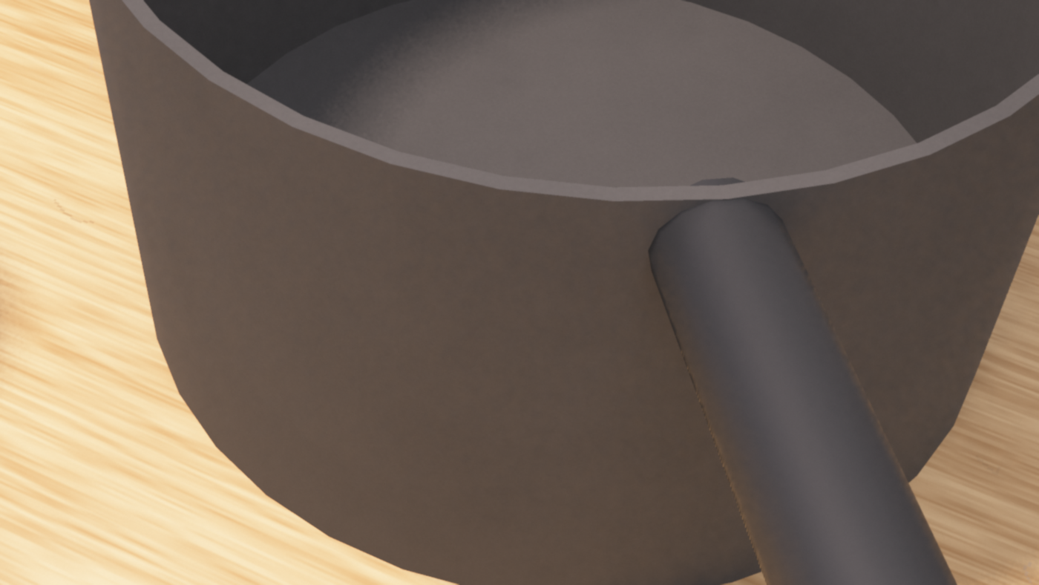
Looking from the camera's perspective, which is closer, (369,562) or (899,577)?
(899,577)

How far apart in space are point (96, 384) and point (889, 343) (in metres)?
0.172

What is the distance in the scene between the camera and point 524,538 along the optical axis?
351 millimetres

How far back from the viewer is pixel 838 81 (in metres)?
0.470

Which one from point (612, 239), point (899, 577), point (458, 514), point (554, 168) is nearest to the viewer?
point (899, 577)

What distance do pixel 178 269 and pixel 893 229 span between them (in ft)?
0.445

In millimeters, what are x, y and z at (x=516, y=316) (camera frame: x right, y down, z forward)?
(-1, 4, 302)

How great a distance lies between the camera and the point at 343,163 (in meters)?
0.288

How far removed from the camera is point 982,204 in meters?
0.313

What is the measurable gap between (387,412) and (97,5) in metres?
0.089

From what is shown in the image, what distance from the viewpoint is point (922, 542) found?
0.225 m

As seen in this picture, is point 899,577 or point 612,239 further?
point 612,239

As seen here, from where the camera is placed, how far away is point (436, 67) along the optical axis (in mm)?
467

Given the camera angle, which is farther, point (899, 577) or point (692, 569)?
point (692, 569)

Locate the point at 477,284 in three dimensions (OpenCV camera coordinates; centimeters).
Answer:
(-0.7, -0.1, 29.8)

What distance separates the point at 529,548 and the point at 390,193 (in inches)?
3.74

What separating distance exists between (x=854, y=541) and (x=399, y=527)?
15.1 centimetres

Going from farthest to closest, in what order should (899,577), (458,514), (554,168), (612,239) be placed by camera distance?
(554,168), (458,514), (612,239), (899,577)

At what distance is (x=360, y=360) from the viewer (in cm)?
32.4

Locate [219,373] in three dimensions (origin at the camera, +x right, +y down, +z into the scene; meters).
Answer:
(-0.059, 0.016, 0.363)

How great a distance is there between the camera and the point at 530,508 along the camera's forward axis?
0.343 meters

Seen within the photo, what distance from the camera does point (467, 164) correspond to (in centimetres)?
44.4

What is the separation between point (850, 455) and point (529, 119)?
232 millimetres
